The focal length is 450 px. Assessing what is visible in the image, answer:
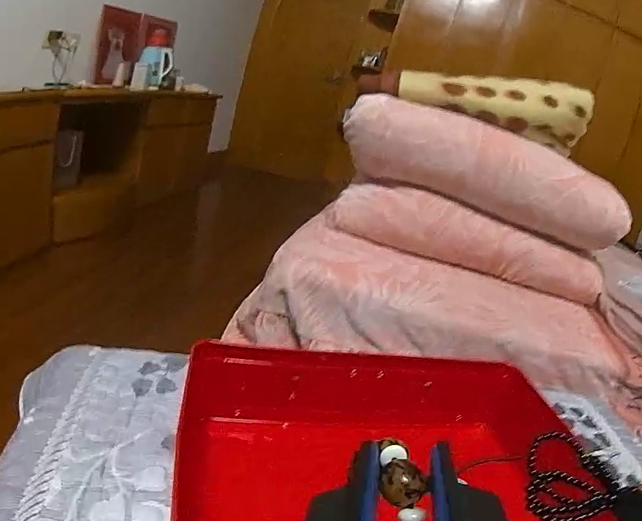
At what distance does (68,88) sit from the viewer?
57.67 inches

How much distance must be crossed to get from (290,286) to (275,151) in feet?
10.839

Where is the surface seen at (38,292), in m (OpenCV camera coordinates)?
(-0.975, 0.061, 1.316)

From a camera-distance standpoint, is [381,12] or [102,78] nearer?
[102,78]

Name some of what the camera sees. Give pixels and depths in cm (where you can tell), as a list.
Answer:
- red tray (258,484): 25.8 cm
- brown mottled bead bracelet (404,481)

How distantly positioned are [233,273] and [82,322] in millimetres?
680

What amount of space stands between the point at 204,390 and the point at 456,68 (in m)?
3.223

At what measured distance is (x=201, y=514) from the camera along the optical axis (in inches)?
8.89

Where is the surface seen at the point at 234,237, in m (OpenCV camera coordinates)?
(-0.426, -0.119, 2.177)

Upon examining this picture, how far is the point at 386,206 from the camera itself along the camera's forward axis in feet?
3.015

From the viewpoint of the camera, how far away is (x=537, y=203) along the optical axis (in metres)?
0.838

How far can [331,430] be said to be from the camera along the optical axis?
0.317 m

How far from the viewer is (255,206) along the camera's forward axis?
9.061 ft

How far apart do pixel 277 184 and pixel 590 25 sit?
8.924ft

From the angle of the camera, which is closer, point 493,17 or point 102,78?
point 102,78

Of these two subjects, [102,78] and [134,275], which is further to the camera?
[102,78]

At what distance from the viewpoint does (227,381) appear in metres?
0.295

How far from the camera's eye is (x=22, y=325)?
114.3cm
